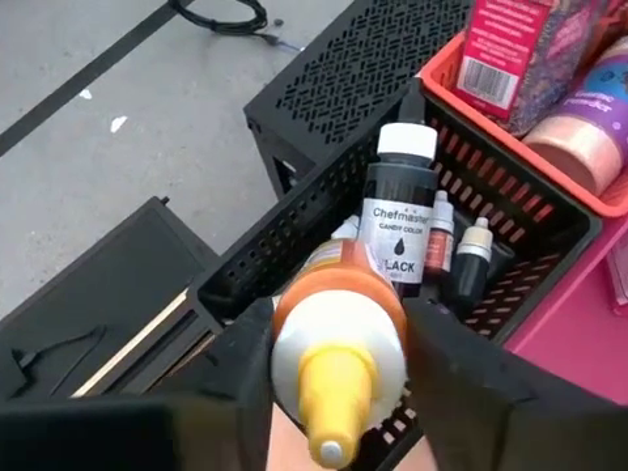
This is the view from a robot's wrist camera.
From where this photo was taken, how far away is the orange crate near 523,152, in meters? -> 0.195 m
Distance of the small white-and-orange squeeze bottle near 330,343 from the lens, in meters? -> 0.081 m
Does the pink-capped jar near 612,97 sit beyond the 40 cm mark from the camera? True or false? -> false
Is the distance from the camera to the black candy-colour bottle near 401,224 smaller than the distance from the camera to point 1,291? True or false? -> true
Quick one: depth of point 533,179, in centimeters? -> 19.8 cm
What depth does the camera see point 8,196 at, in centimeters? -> 123.1 cm
